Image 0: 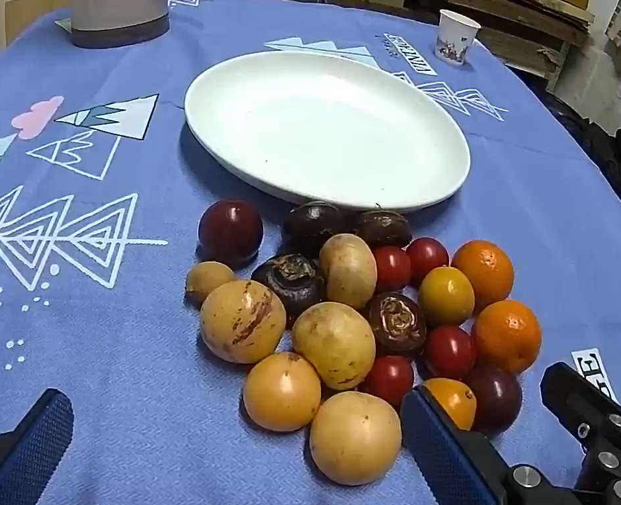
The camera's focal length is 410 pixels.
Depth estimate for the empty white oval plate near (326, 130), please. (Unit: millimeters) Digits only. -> 376
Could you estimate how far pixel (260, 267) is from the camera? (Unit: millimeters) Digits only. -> 237
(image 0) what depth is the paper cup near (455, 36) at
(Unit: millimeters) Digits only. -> 578
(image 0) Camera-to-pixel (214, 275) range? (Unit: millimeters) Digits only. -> 221
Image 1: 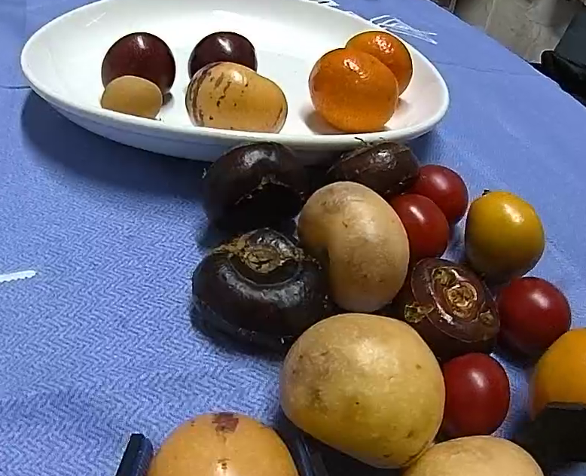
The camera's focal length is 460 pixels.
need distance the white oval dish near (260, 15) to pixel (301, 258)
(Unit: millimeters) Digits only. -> 286
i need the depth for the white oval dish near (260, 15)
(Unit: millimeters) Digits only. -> 359
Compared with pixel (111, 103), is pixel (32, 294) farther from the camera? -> no
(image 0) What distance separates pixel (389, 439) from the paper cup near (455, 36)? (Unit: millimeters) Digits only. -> 637
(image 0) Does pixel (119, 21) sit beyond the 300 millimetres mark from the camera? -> yes
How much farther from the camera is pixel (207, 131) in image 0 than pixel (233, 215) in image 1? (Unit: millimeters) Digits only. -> 152
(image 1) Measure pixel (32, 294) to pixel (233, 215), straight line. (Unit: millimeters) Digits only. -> 79
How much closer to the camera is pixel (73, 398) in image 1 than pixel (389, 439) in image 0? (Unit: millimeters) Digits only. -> 48
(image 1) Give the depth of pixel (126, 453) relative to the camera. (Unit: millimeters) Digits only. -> 96
